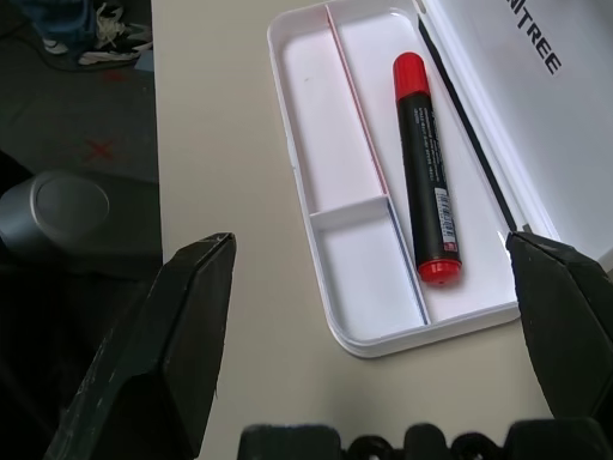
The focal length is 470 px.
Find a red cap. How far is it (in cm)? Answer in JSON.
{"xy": [410, 76], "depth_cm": 23.5}
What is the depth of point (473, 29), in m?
0.224
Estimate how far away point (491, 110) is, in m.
0.217
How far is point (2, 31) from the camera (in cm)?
158.7
